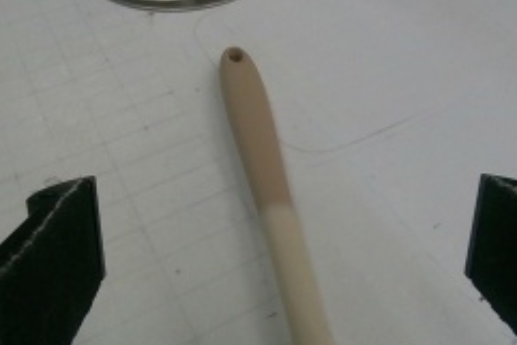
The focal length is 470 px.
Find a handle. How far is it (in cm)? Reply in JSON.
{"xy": [247, 103], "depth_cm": 24.5}
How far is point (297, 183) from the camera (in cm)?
22.9
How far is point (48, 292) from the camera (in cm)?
7.6
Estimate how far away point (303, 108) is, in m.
0.260
